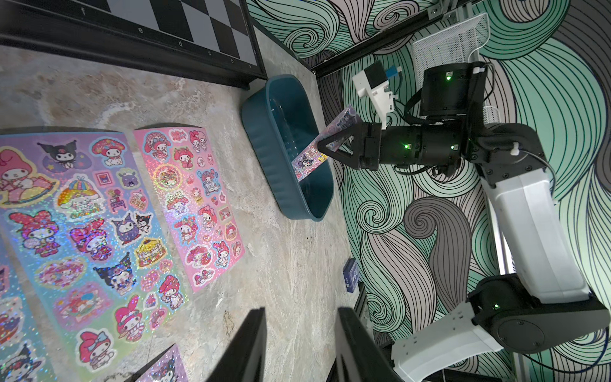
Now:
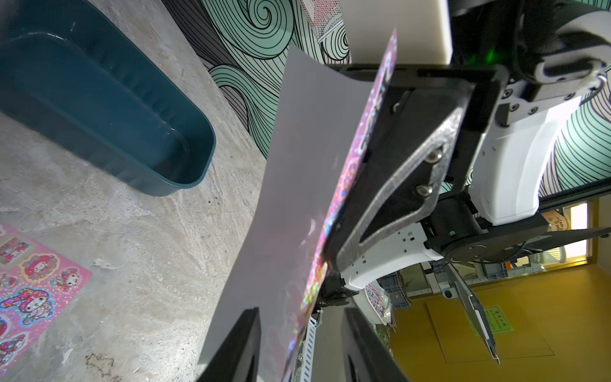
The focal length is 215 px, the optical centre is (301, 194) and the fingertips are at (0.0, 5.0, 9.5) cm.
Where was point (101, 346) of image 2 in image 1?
[232, 309]
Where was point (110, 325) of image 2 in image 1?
[240, 296]
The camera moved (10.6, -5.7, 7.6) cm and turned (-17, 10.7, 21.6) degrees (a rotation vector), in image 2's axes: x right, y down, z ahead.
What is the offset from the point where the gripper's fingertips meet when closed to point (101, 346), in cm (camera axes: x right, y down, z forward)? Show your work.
Match in image 1: (232, 309)
Lens distortion: small
With the camera's turn undone = (232, 309) rotated by (17, -10.7, -21.6) degrees = (231, 264)
Disparity in x = 231 - 101 = 130 px
Pixels from centre = 231 - 301 = -70 px
Depth = (focal length * move right - pixels from centre * move ahead) / disparity = (215 * 10.6 - (-70) * 7.6) / 130 = (2279 - (-532)) / 130 = 2811 / 130 = 21.6 cm
Right of the camera ~ -20.2 cm
Down from the camera ~ 14.4 cm
From the fingertips = (right, down, depth) - fingertips = (-20.2, 14.4, 21.6) - (0.0, 5.0, 9.5) = (-20.2, 9.4, 12.1) cm
Would closing now pinch that exact spot? no
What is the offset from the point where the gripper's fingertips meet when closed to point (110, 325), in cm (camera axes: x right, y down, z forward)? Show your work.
Match in image 1: (240, 296)
Lens distortion: small
With the camera's turn undone = (240, 296) rotated by (17, -10.7, -21.6) degrees = (233, 251)
Disparity in x = 233 - 110 = 123 px
Pixels from centre = 233 - 301 = -68 px
Depth = (focal length * move right - pixels from centre * move ahead) / disparity = (215 * 10.6 - (-68) * 7.6) / 123 = (2279 - (-516.8)) / 123 = 2795.8 / 123 = 22.7 cm
Right of the camera ~ -20.3 cm
Down from the camera ~ 12.9 cm
From the fingertips = (right, down, depth) - fingertips = (-20.3, 12.9, 22.7) - (0.0, 5.0, 9.5) = (-20.3, 7.9, 13.2) cm
Would closing now pinch that exact spot? no
